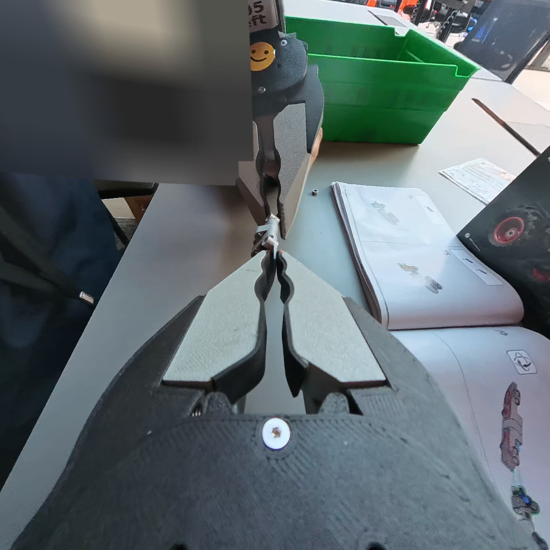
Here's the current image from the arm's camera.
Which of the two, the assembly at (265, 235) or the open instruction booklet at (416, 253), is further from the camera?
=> Probably the open instruction booklet.
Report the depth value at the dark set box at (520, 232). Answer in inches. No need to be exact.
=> It's about 8 in away.
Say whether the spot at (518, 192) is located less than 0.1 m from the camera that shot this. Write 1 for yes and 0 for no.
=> 0
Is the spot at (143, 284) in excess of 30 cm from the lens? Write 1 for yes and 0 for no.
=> 0
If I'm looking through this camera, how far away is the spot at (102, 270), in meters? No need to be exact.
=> Somewhere near 0.28 m.
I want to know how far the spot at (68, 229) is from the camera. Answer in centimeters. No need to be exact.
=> Around 24 cm.
